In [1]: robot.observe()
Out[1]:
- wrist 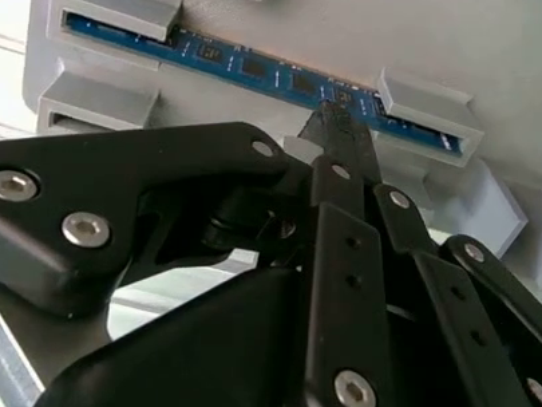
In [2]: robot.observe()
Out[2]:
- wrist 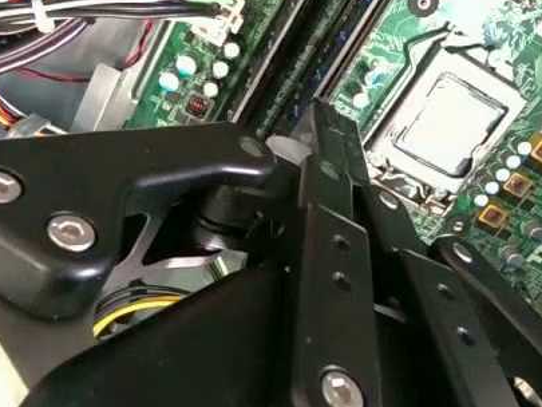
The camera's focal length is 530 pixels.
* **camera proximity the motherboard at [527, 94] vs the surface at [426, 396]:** the surface at [426, 396]
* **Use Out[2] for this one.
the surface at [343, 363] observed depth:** 7.0 centimeters
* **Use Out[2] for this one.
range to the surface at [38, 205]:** 7.6 centimeters
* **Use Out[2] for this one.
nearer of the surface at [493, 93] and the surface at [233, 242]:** the surface at [233, 242]
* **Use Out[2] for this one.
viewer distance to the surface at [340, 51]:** 20.2 centimeters
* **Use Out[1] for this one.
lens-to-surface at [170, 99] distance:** 19.8 centimeters
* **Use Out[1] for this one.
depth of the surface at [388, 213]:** 12.1 centimeters
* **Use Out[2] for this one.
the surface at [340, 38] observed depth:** 19.9 centimeters
